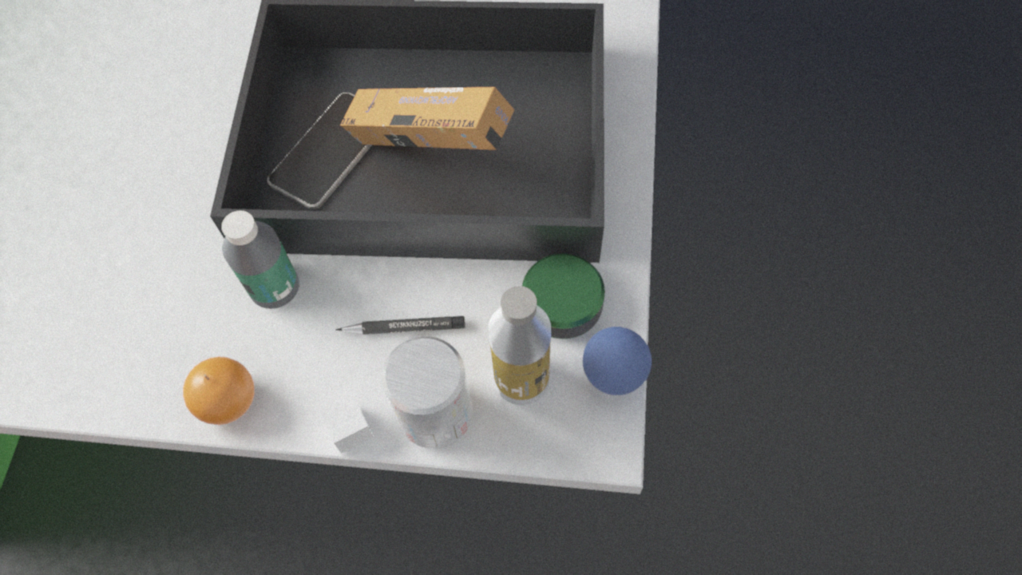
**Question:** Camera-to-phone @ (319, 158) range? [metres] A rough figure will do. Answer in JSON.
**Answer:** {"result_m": 0.99}

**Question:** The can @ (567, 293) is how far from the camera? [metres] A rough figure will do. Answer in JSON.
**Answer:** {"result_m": 0.88}

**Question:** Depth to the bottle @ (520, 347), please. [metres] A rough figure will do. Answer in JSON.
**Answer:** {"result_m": 0.75}

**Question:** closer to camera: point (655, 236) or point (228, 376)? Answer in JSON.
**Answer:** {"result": "point (228, 376)"}

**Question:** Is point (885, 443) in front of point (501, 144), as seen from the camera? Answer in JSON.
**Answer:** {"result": false}

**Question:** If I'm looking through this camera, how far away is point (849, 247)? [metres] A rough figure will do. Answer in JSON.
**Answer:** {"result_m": 1.83}

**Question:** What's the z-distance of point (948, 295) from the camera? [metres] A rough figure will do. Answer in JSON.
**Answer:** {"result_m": 1.77}

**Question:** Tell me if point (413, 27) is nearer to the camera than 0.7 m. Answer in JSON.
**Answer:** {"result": false}

